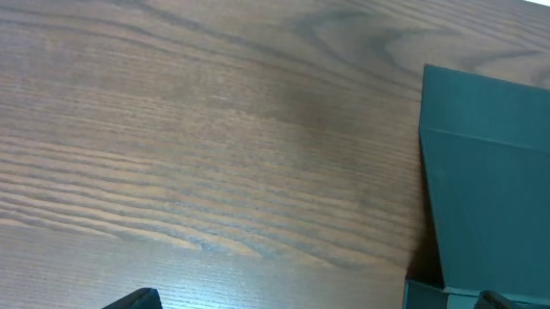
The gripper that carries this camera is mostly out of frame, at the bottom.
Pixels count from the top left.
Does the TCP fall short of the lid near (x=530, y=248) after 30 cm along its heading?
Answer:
Nope.
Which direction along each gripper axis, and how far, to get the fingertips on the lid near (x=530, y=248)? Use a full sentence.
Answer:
It's 19.8 cm to the right, 11.2 cm down and 18.0 cm forward in the gripper's frame.
